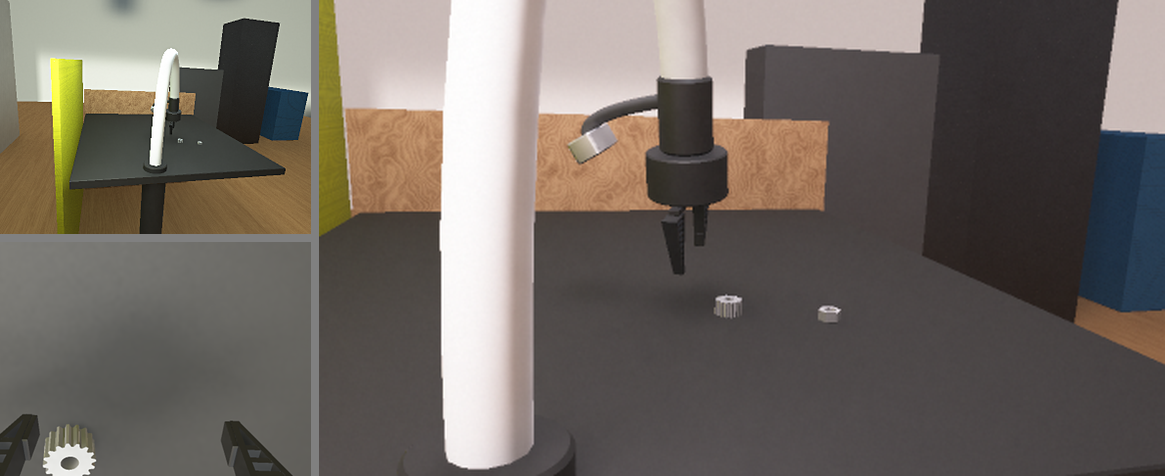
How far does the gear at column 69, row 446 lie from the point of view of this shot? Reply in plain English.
It's 173 mm away.
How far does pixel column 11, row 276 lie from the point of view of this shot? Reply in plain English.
It's 141 mm away.
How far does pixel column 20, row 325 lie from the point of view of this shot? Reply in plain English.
It's 152 mm away.
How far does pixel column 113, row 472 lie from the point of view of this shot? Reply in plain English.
It's 209 mm away.
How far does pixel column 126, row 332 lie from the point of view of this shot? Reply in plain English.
It's 165 mm away.
